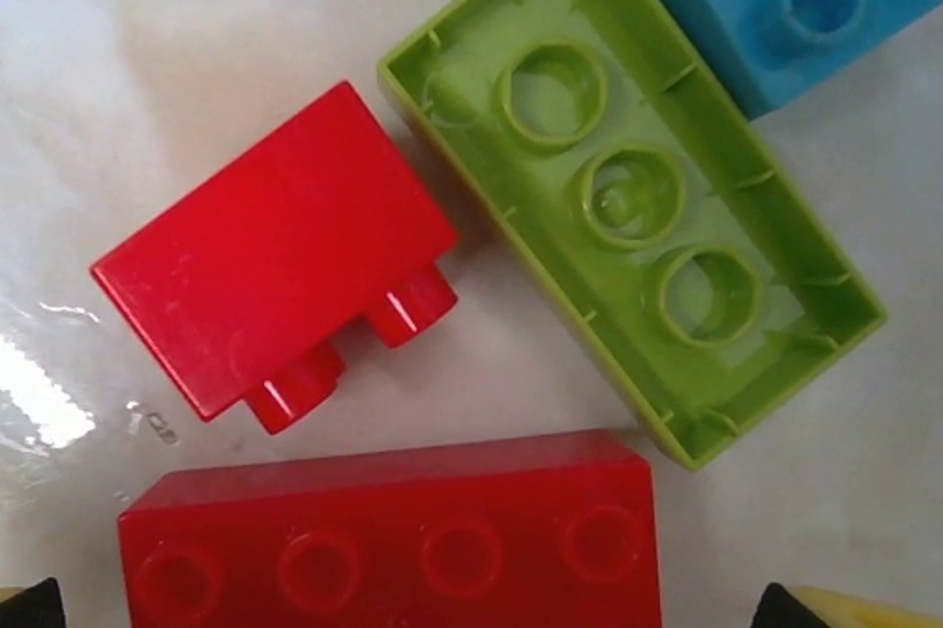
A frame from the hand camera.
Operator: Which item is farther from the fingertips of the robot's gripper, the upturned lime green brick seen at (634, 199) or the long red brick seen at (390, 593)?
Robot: The upturned lime green brick.
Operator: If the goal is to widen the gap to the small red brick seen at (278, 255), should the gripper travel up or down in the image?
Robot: Down.
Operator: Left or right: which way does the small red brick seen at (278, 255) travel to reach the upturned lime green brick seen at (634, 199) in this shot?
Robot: Right.
